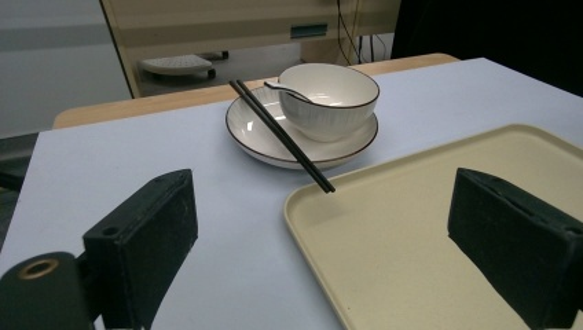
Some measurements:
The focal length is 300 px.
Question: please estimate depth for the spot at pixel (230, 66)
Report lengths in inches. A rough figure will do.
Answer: 78 inches

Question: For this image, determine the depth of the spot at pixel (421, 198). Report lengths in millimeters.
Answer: 300 millimeters

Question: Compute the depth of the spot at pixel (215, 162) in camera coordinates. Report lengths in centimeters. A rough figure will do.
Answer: 33 centimeters

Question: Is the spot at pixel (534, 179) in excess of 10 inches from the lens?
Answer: yes

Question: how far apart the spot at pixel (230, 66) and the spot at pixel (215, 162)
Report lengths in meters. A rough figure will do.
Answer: 1.81 meters

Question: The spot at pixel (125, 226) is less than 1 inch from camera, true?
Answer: no

